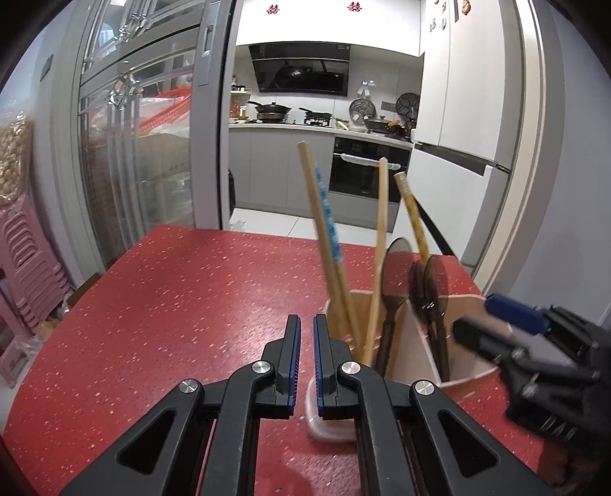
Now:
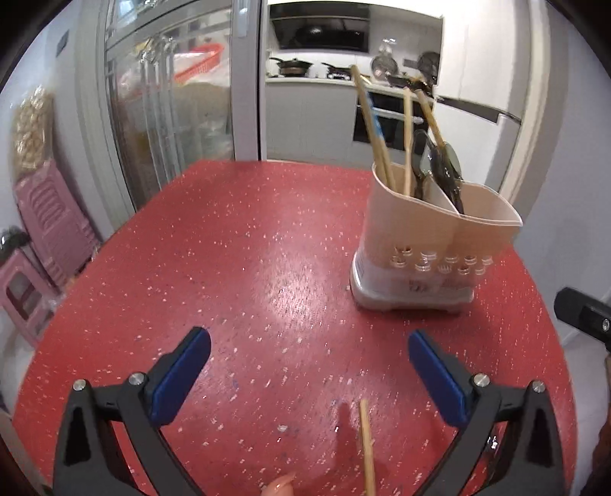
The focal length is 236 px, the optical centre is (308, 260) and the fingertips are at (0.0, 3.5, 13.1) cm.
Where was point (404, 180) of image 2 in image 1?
[370, 312]
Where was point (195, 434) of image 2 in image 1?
out of view
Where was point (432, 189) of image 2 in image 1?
[406, 318]
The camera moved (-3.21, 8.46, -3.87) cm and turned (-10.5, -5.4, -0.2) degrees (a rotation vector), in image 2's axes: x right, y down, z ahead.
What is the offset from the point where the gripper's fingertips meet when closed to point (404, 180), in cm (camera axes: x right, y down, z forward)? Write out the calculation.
In image 1: (370, 312)
Lens distortion: too large to triangulate
Depth ≈ 20.2 cm
Right of the camera ≈ 9.2 cm
Down from the camera ≈ -7.7 cm
Offset = (right, down, depth) - fingertips = (9.2, -7.7, 20.2) - (0.0, 3.5, 13.1) = (9.2, -11.2, 7.1) cm
Would the fingertips close on that exact spot? no
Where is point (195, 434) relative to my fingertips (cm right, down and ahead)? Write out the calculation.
In image 1: out of view, so can't triangulate
Depth ≈ 13.7 cm
Right of the camera ≈ -9.2 cm
Down from the camera ≈ 14.1 cm
Offset = (right, down, depth) - fingertips = (-9.2, 14.1, 13.7) - (0.0, 3.5, 13.1) = (-9.2, 10.6, 0.6) cm
Would the fingertips close on that exact spot? no
